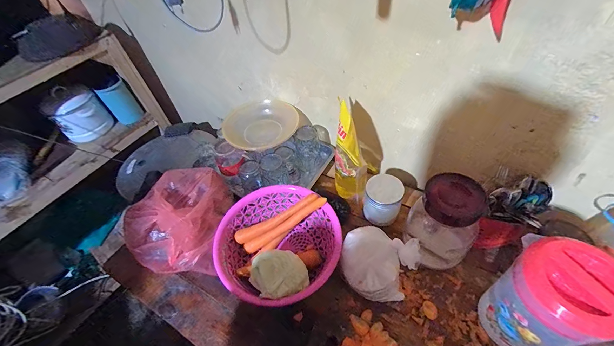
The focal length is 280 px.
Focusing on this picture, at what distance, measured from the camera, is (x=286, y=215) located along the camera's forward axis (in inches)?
24.76

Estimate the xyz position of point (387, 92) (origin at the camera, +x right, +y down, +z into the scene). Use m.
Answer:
(0.189, -0.189, 0.653)

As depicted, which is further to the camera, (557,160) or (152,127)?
(152,127)

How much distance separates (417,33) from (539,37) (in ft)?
0.609

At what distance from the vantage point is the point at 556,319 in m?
0.370

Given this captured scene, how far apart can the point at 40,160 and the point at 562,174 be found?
5.450ft

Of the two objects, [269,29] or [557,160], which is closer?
[557,160]

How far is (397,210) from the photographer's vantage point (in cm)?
67.0

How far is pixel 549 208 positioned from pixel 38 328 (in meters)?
1.862

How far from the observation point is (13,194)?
971 millimetres

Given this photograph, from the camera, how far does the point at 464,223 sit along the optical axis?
0.502 m

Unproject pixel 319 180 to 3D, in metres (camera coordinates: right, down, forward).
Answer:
(0.038, 0.023, 0.817)

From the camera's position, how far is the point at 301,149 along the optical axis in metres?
0.769

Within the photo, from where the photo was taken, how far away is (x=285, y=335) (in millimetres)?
564

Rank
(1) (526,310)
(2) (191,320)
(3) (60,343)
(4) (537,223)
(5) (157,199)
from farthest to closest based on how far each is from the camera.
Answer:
(3) (60,343) > (5) (157,199) > (2) (191,320) > (4) (537,223) > (1) (526,310)

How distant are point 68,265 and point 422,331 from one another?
1.605 m

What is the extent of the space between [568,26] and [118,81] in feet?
4.697

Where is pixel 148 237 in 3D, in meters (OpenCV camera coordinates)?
(-0.378, 0.153, 0.664)

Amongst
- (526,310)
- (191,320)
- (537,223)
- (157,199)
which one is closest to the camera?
(526,310)

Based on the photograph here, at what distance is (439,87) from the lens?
577 millimetres

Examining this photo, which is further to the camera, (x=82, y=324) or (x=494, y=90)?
(x=82, y=324)

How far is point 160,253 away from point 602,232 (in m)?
0.898

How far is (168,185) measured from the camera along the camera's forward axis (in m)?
0.698
